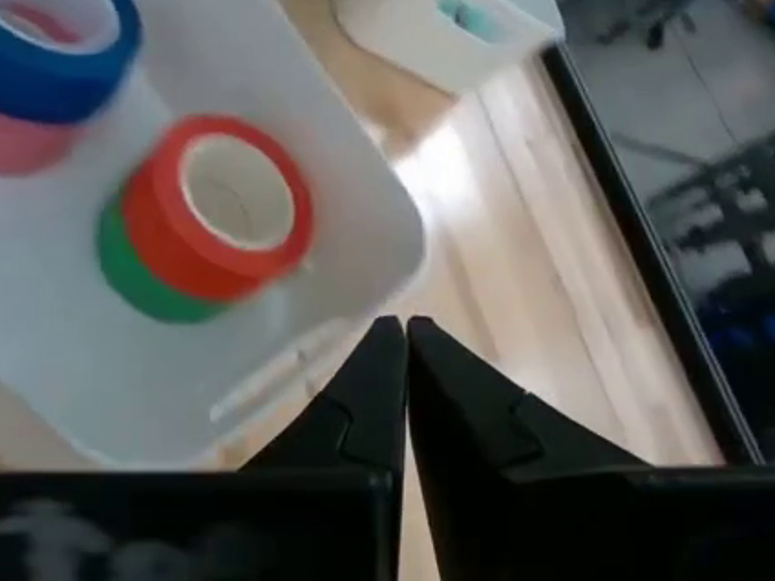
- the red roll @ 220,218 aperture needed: 0.057 metres
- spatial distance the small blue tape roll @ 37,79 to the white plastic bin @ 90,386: 0.097 metres
